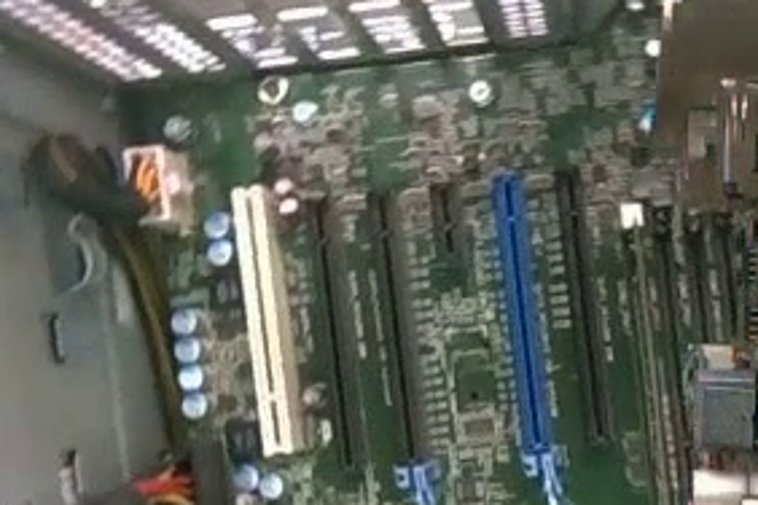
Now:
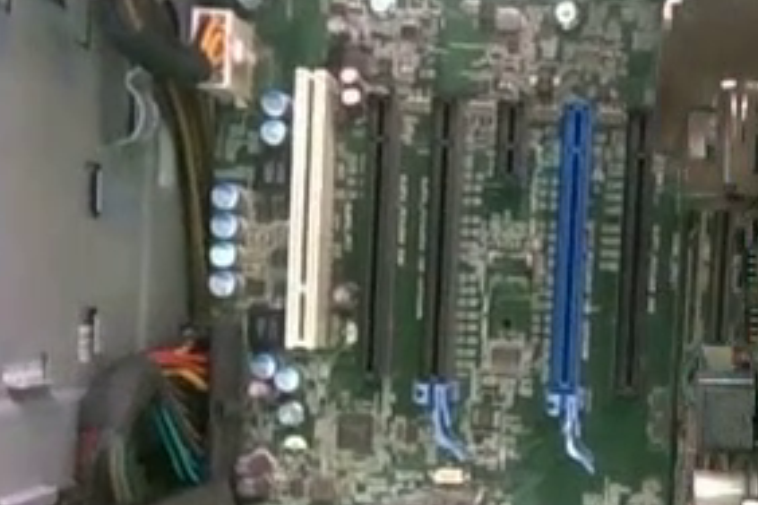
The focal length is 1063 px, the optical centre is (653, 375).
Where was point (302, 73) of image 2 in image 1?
[238, 193]
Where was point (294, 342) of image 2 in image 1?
[272, 449]
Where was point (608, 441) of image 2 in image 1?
[591, 492]
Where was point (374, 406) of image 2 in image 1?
[361, 498]
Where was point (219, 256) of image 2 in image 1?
[187, 380]
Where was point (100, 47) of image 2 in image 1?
[40, 203]
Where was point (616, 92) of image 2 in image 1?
[541, 158]
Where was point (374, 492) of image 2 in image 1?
out of view
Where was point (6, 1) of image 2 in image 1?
out of view
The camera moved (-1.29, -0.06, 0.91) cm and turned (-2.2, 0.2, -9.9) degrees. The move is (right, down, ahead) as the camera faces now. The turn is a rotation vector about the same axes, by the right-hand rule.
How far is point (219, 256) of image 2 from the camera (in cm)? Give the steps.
Match in image 1: (187, 380)
Lens distortion: small
With the camera's turn undone = (187, 380) rotated by (2.2, -0.2, 9.9) degrees = (191, 259)
Parallax in x = 191 - 219 = -28 px
Pixels from centre = 191 - 653 = -462 px
Depth = (focal length × move right - pixels from centre × move ahead) / parallax = (1063 × (-1.29) - (-462) × 0.91) / (-28) = (-1371.27 - (-420.42)) / (-28) = -950.85 / (-28) = 34.0 cm
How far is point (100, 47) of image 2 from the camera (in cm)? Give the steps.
Match in image 1: (40, 203)
Lens distortion: too large to triangulate
Depth ≈ 27.8 cm
